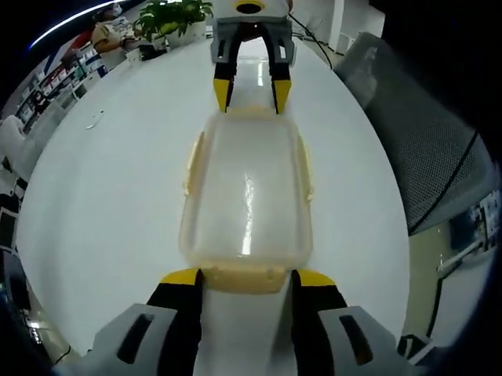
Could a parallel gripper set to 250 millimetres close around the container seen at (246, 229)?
Yes.

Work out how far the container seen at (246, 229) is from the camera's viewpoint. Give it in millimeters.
Approximately 138 millimetres.

